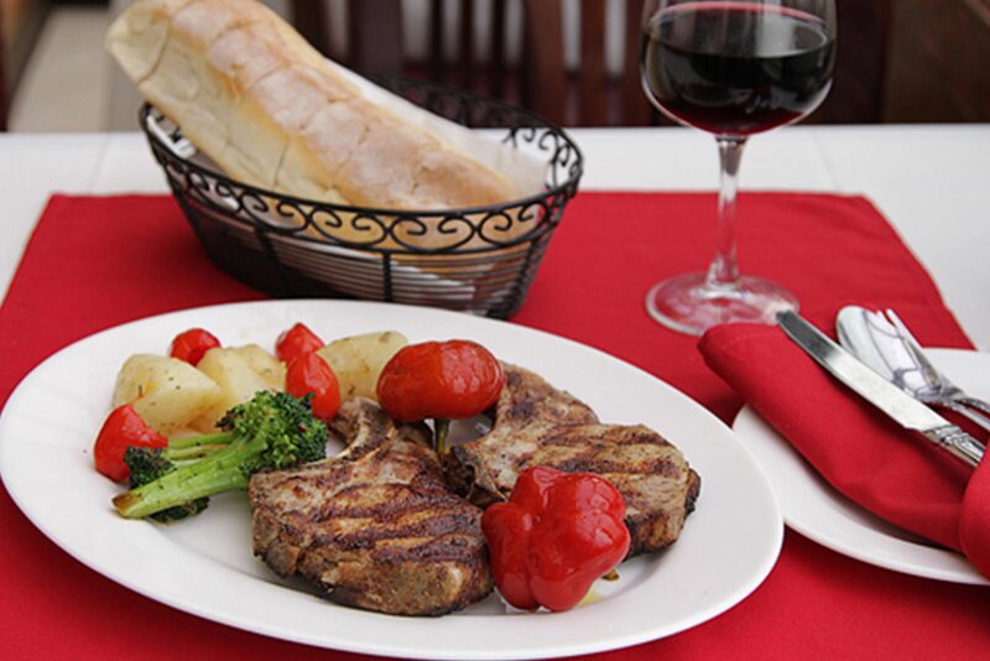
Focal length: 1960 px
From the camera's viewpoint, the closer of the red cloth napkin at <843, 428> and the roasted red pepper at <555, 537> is the roasted red pepper.
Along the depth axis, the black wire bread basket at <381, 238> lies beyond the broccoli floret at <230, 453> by 15.4 centimeters.
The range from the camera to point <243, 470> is 79.8 centimeters.
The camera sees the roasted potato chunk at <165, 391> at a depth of 84.5 centimeters.
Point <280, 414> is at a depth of 80.4 centimeters.
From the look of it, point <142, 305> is 102.0 centimeters from the camera.
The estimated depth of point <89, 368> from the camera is 88.9 centimeters.
